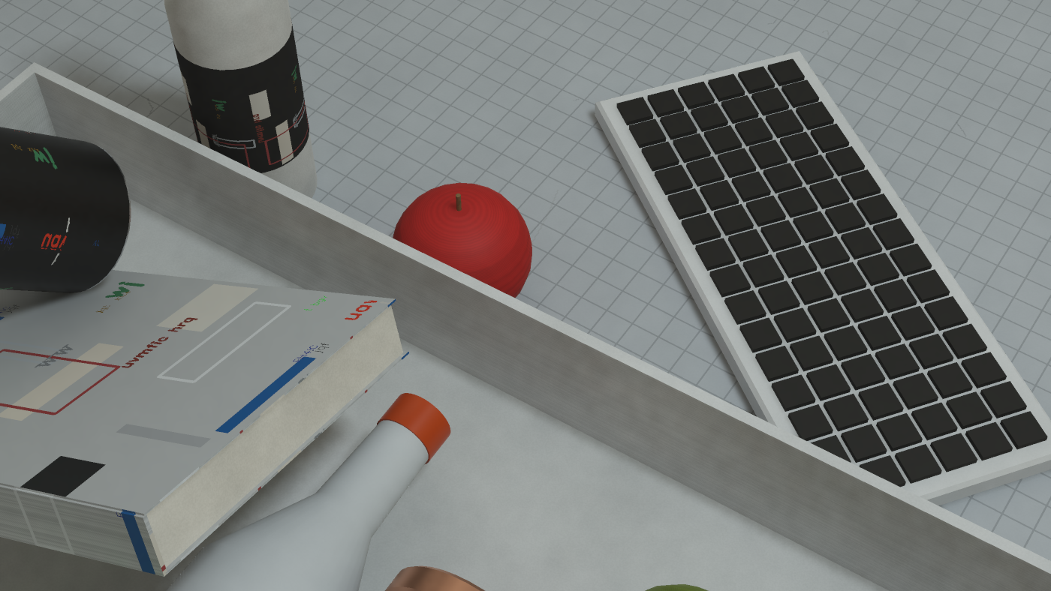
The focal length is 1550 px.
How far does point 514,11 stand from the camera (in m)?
0.961

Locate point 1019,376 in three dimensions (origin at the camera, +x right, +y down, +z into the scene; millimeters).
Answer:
(245, 40, 767)

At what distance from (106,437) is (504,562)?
19.9 cm

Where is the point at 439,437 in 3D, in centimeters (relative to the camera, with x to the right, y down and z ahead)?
(-3.9, 6.5, 70.9)

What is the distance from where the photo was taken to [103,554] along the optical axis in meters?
0.581

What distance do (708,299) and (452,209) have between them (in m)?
0.142

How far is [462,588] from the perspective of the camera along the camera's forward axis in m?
0.614

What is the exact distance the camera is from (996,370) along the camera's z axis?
765mm

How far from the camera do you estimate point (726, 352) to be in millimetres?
786

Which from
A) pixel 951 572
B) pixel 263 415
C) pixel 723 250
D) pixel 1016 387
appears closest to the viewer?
pixel 263 415

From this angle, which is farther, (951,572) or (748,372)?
(748,372)

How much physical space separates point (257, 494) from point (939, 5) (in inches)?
20.63

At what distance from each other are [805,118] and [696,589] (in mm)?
340

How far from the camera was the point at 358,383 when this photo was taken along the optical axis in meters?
0.661

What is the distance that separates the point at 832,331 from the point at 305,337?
28.0 cm

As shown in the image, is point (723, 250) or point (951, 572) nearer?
point (951, 572)

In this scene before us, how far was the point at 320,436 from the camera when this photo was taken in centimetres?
76.0

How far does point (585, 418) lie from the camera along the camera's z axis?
750 mm

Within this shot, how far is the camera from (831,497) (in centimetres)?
68.0

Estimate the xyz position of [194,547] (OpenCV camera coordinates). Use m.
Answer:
(-0.124, 0.095, 0.580)

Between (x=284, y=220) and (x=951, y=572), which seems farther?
(x=284, y=220)

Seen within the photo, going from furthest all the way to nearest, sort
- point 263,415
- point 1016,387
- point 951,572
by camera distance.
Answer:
point 1016,387 → point 951,572 → point 263,415

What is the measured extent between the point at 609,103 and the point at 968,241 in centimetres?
21.5
